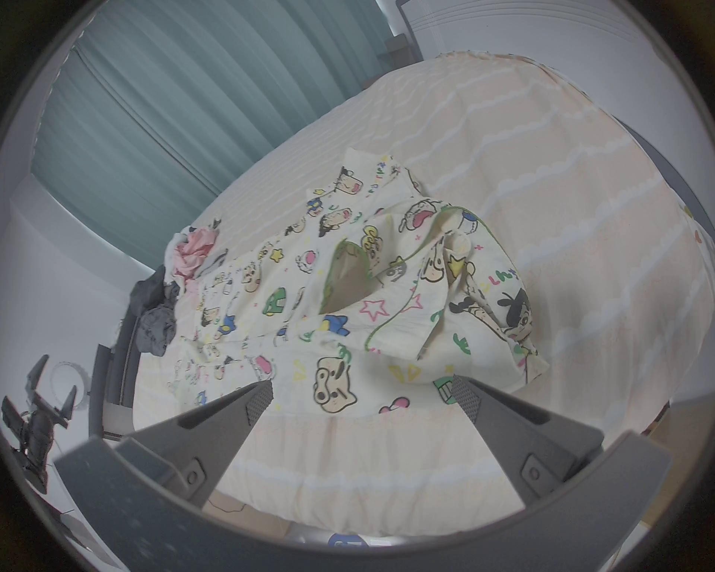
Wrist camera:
What's the camera depth reading for the surface at column 334, row 415?
A) 3 in
B) 6 in

B

Guess how far the surface at column 181, row 288 is from the lens.
A) 21 in
B) 39 in

A

Say the depth of the surface at column 357, row 349.
A) 15 in
B) 6 in
C) 9 in

B

I'm wondering how far the surface at column 267, row 439 is from the surface at column 247, row 273.
A) 77 in
B) 41 in
C) 11 in
D) 22 in

C

farther from camera: the surface at column 247, row 273 than the surface at column 267, row 439?
A) Yes
B) No

A

Which is nearer in depth, the surface at column 474, row 136 or the surface at column 236, row 238?
A) the surface at column 474, row 136
B) the surface at column 236, row 238

A

